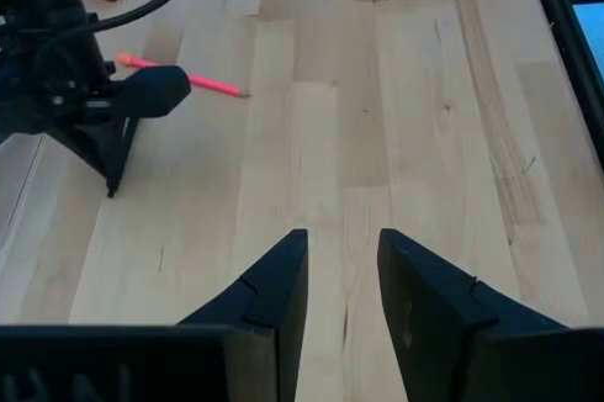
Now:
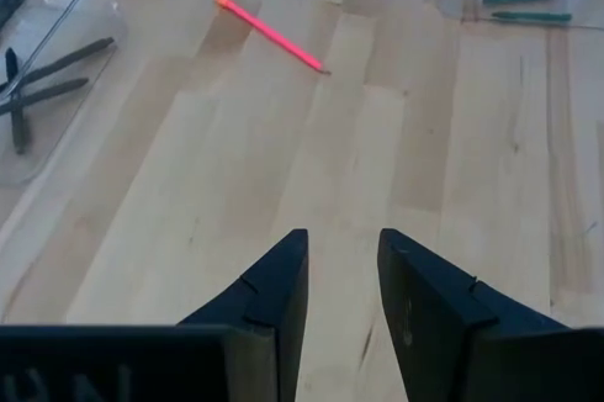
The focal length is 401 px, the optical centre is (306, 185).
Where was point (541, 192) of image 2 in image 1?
[479, 142]
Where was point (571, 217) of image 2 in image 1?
[511, 158]
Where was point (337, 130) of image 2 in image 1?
[276, 132]
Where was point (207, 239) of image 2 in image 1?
[175, 266]
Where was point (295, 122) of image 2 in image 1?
[235, 135]
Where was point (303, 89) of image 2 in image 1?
[237, 102]
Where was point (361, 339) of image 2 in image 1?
[339, 322]
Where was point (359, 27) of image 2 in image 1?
[278, 31]
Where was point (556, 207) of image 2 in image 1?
[495, 152]
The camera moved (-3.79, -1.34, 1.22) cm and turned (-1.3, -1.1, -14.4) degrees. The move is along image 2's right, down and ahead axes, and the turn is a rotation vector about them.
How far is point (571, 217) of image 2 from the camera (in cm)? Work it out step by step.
Match in image 1: (511, 158)
Lens distortion: small
Corrected for the turn = (511, 158) rotated by (1.3, 1.1, 14.4) degrees = (522, 202)
Parallax in x = 522 - 571 = -49 px
Pixels from centre = 522 - 306 = 216 px
Depth = (focal length × move right - pixels from centre × move ahead) / parallax = (401 × (-3.79) - 216 × 1.22) / (-49) = (-1519.79 - 263.52) / (-49) = -1783.31 / (-49) = 36.4 cm
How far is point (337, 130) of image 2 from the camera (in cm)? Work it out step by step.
Match in image 1: (276, 132)
Lens distortion: small
Corrected for the turn = (276, 132) rotated by (1.3, 1.1, 14.4) degrees = (299, 118)
Parallax in x = 299 - 337 = -38 px
Pixels from centre = 299 - 306 = -7 px
Depth = (focal length × move right - pixels from centre × move ahead) / parallax = (401 × (-3.79) - (-7) × 1.22) / (-38) = (-1519.79 - (-8.54)) / (-38) = -1511.25 / (-38) = 39.8 cm
